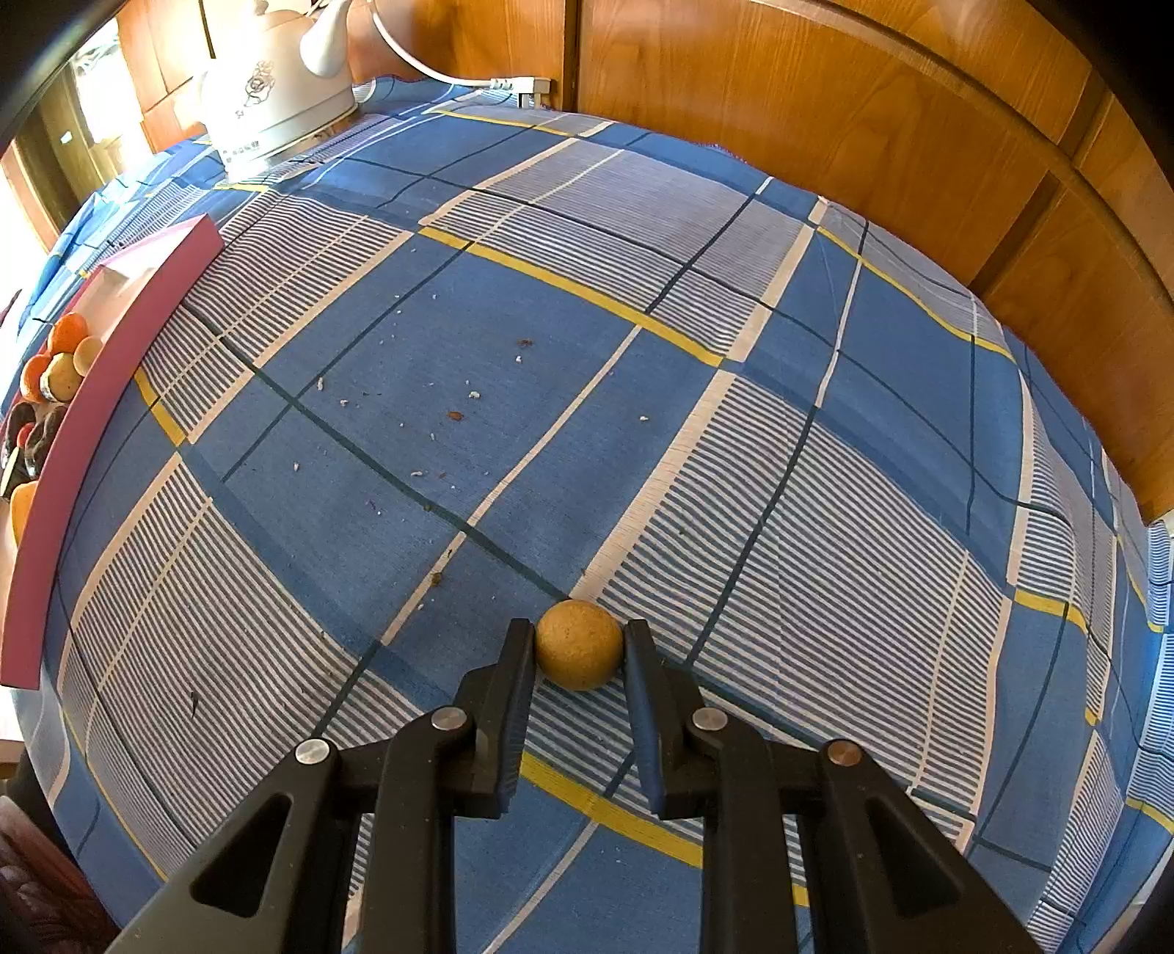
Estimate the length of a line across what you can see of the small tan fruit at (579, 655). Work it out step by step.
True size: about 2.4 cm
Opposite edges: (579, 599), (579, 690)
Apparent size = 690 - 599 = 91 px
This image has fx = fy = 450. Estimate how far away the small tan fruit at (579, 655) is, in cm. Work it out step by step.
Distance from the camera = focal length * true size / apparent size = 450 * 2.4 / 91 = 11.9 cm
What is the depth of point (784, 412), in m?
0.157
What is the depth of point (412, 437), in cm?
14.6
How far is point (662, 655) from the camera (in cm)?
12.4
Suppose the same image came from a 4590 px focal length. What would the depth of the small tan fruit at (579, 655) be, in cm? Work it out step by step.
Distance from the camera = focal length * true size / apparent size = 4590 * 2.4 / 91 = 121.1 cm
